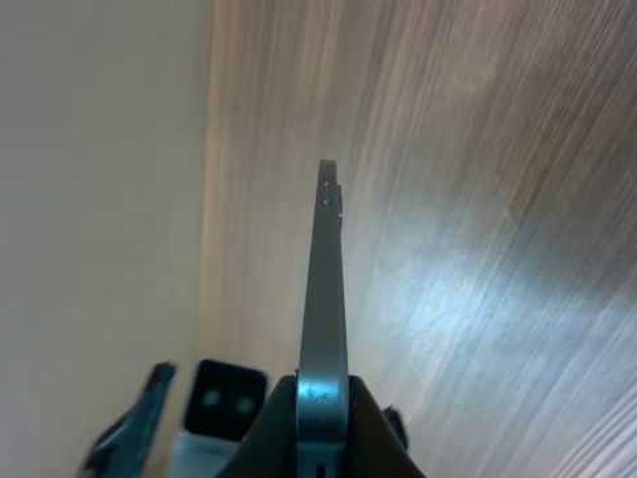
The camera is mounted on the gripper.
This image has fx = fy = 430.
> How far is the phone seen at (x=325, y=266) from the spot at pixel (x=64, y=457)? (Unit: centimeters) Leave out the unit.
73.3
> farther from camera: the spot at pixel (x=64, y=457) or the phone seen at (x=325, y=266)?
spot at pixel (x=64, y=457)
> Estimate the real-world distance between the spot at pixel (x=13, y=134) and the spot at pixel (x=357, y=270). (Unit: centimeters) Leave out the unit.
35.3
